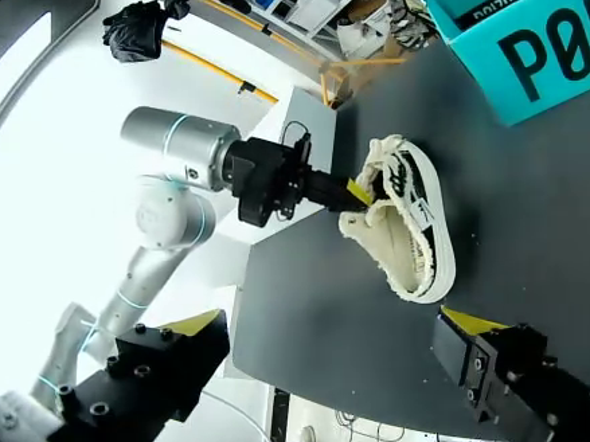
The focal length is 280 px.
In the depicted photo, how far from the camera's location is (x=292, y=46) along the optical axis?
76.17 inches

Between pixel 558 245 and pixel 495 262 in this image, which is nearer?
pixel 558 245

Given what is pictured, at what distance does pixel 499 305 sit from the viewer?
0.747ft

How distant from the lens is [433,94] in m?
0.416

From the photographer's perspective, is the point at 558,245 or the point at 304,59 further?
the point at 304,59

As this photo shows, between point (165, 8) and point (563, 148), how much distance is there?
2.233 m

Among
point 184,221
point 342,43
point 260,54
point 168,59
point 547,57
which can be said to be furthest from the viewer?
point 342,43

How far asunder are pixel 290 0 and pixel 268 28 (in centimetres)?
62.5

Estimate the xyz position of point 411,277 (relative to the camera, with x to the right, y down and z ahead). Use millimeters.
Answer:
(137, 68, 310)

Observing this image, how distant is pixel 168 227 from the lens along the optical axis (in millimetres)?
369

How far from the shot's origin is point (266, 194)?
318 mm

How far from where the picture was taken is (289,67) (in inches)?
84.79

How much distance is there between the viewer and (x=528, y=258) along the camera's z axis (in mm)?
214

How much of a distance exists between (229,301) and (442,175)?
1.224 meters

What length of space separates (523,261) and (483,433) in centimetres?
19.2

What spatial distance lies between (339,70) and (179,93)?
136.7 centimetres

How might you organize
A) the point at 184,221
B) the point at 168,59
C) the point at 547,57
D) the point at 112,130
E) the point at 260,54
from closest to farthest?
the point at 547,57
the point at 184,221
the point at 112,130
the point at 168,59
the point at 260,54

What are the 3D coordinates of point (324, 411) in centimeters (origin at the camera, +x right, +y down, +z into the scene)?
(12.9, 107.9, 132.8)

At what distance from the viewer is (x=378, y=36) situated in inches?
78.56

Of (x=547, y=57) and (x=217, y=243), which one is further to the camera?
(x=217, y=243)

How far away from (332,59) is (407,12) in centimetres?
101.3

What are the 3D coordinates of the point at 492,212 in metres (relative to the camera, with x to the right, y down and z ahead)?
(0.227, -0.009, 0.270)

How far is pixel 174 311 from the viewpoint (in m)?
1.467
